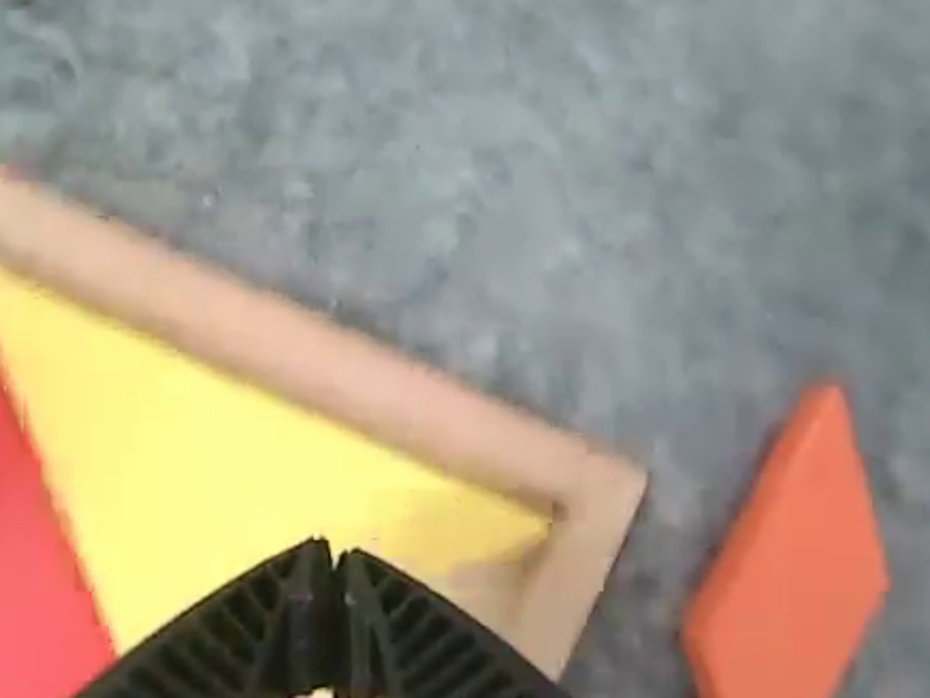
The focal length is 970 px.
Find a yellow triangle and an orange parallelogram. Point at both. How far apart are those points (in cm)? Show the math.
Yellow triangle: at (233, 487), depth ≈ 15.3 cm
Orange parallelogram: at (786, 600), depth ≈ 15.7 cm
Gap across the image ≈ 9.1 cm
Depth gap = 15.7 - 15.3 = 0.4 cm
Total distance = √(gap across the image² + depth gap²) = √(9.1² + 0.4²) = 9.1 cm
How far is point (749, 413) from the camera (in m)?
0.166
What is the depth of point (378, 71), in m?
0.158
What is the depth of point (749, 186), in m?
0.164
